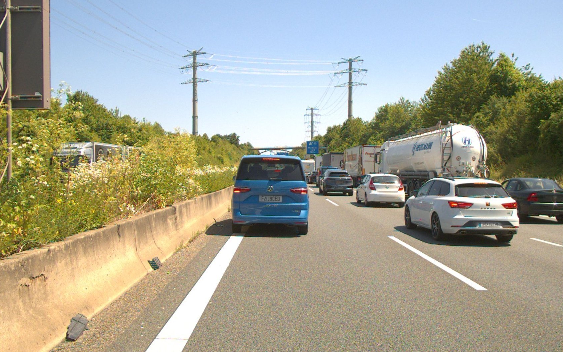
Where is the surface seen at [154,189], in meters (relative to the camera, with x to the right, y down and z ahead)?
(-2.31, 0.24, 9.77)

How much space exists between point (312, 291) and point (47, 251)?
3446 millimetres

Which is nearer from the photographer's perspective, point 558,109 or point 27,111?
point 27,111

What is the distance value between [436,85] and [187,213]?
64.0 metres

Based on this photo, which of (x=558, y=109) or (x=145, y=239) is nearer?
(x=145, y=239)

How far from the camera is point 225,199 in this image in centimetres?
1998

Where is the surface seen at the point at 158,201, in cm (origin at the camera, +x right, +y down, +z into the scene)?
(-223, 45, 975)

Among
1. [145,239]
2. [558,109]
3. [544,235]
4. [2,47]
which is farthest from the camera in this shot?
[558,109]

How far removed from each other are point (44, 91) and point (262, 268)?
409 cm

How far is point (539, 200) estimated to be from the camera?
17.2 metres

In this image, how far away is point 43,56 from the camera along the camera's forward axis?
5932 millimetres

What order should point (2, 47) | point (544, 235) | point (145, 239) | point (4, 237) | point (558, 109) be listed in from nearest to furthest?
point (4, 237) → point (2, 47) → point (145, 239) → point (544, 235) → point (558, 109)

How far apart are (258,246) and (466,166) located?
54.0ft

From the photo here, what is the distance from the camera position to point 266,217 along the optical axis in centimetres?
1244

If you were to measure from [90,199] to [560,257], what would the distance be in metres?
8.42

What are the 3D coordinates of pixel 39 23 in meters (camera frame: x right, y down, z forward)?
(-2.68, -1.60, 5.92)

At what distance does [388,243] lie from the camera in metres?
11.8

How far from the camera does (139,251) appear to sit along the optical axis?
7.75m

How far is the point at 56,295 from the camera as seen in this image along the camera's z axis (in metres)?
4.93

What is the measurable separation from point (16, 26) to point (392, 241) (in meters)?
8.76

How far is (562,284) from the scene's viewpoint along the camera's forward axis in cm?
755

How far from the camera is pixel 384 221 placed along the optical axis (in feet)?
56.4

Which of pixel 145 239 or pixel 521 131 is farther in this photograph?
pixel 521 131
